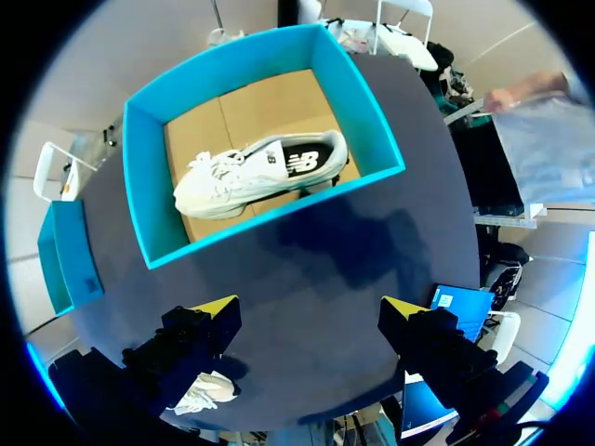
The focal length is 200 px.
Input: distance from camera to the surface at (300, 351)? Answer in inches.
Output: The surface at (300, 351) sits about 14.7 in away.
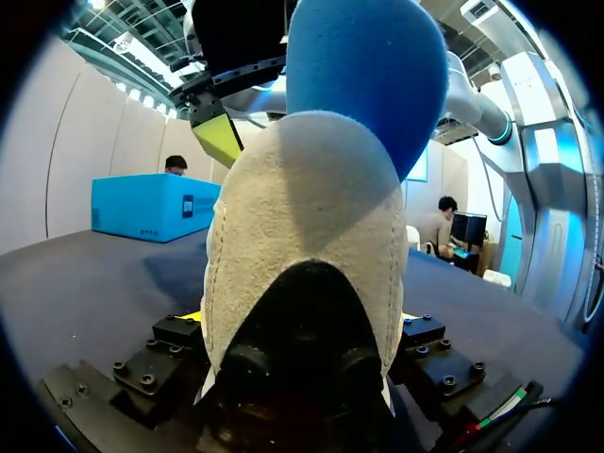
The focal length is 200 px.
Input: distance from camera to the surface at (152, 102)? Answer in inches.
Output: The surface at (152, 102) sits about 142.5 in away.
